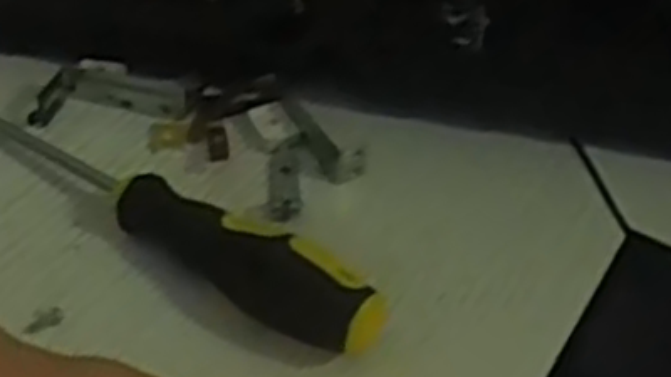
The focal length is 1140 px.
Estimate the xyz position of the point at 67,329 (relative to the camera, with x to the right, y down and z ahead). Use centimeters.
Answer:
(-9.1, 4.8, 38.4)

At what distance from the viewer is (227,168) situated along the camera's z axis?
0.44 metres

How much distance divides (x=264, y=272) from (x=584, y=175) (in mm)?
141

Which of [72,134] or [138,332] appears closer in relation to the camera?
[138,332]

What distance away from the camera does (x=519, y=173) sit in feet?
1.46

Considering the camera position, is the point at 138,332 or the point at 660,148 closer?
the point at 138,332

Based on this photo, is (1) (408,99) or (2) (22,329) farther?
(1) (408,99)

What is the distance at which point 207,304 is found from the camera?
1.276ft

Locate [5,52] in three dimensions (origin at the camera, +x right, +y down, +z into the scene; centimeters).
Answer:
(-14.2, -5.9, 48.1)

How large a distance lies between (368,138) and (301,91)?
0.116 ft

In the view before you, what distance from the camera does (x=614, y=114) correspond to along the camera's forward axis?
0.46 m

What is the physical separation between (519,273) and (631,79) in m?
0.10

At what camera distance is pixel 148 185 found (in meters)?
0.41

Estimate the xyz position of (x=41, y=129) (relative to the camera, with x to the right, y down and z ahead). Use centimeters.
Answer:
(-11.6, -2.3, 44.3)

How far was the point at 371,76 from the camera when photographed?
47.0 centimetres

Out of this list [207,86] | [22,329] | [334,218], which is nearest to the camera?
[22,329]

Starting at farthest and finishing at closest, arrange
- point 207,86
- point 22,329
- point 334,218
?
point 207,86, point 334,218, point 22,329

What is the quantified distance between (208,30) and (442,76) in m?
0.10

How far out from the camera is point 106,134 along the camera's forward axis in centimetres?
45.4

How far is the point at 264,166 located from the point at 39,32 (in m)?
0.12

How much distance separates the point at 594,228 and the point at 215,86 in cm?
16.0

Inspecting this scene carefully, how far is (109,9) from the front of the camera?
0.49 meters

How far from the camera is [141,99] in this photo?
460 millimetres
